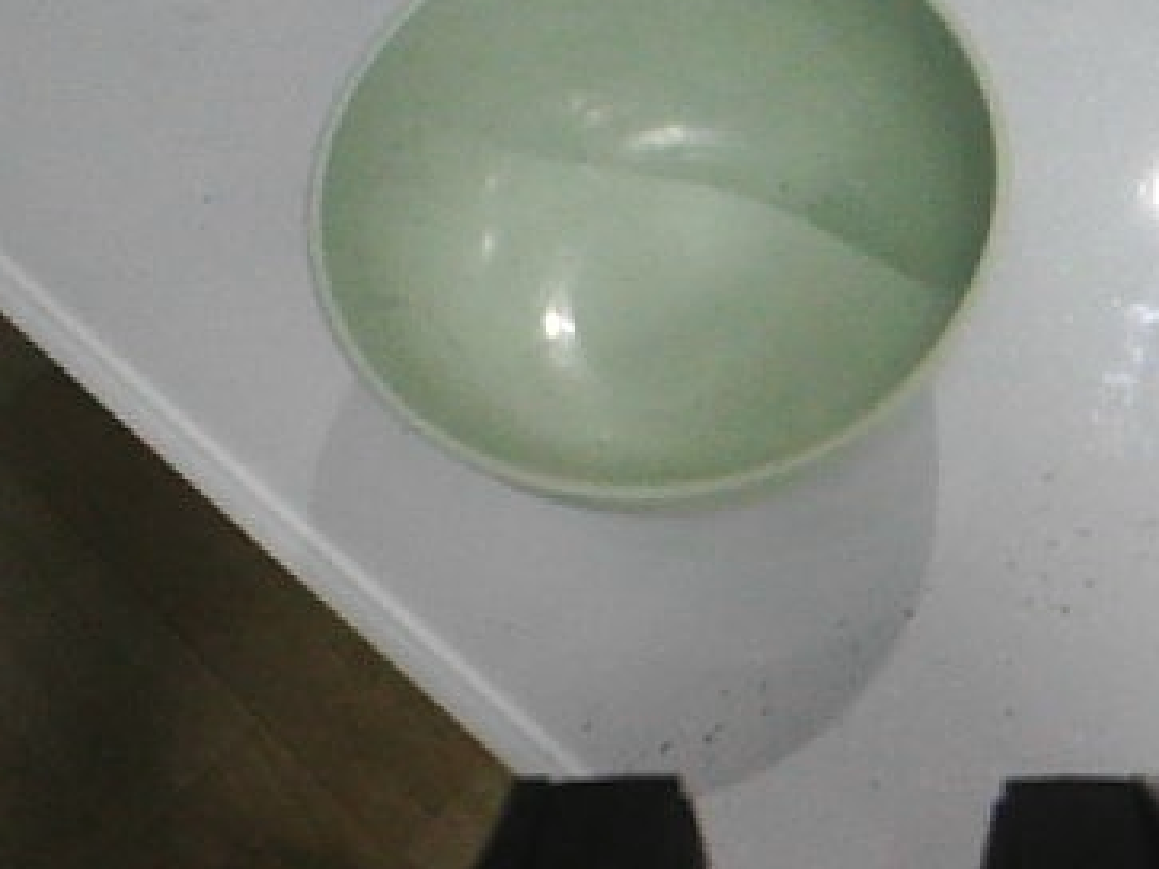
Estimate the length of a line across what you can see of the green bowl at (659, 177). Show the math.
Physical span: about 12.7 cm
Opposite edges: (317, 202), (991, 202)
Span in pixels = 991 - 317 = 674 px
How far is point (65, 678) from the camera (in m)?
1.19
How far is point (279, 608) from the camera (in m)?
1.19
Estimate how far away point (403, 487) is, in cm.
34.3
